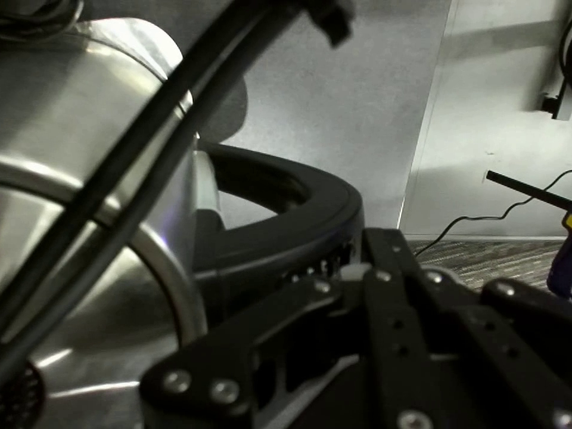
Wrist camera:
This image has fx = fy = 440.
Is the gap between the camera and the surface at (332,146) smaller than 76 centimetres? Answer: Yep
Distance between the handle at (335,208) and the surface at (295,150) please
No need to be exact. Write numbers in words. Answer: Nineteen centimetres
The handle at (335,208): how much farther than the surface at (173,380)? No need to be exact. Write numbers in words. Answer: Eleven centimetres
